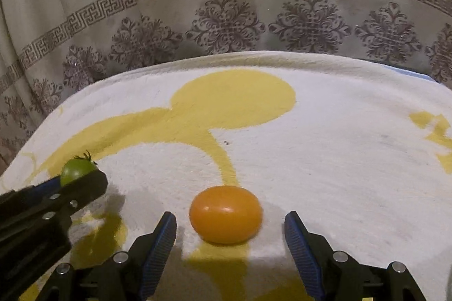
Does the orange fruit measure less than 0.9 inches from side to side? Return a boolean.
false
The green tomato is how far from the camera, in inches? No need to be exact. Digits only.
5
